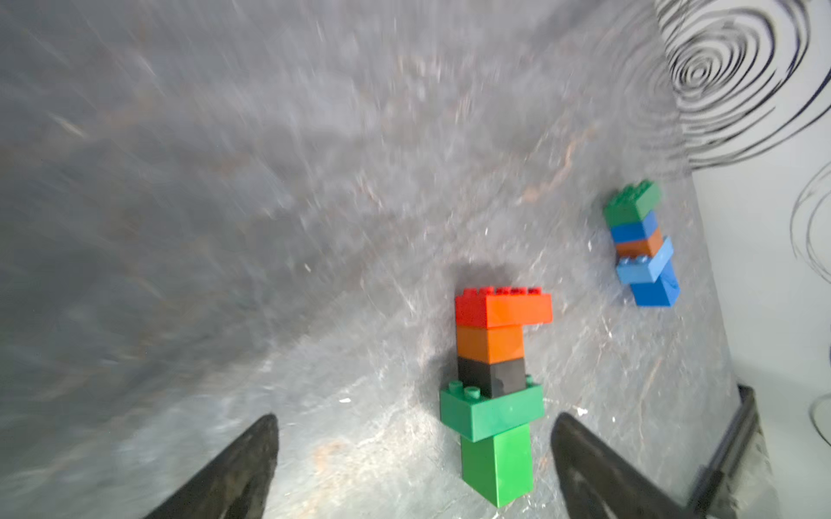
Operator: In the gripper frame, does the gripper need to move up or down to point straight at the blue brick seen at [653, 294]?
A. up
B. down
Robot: B
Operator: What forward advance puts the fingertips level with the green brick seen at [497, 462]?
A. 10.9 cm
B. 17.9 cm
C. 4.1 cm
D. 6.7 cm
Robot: C
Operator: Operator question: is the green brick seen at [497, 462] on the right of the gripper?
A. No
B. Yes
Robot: B
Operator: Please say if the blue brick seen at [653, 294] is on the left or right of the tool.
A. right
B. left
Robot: A
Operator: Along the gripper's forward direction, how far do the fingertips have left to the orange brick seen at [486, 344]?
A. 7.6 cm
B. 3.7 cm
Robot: A
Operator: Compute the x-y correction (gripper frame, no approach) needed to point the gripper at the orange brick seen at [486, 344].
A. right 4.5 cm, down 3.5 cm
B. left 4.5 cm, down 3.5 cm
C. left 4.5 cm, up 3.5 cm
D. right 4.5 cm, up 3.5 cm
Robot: A
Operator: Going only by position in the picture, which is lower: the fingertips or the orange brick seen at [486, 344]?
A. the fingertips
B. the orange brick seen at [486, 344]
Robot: A
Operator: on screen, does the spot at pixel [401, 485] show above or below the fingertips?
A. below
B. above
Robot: A
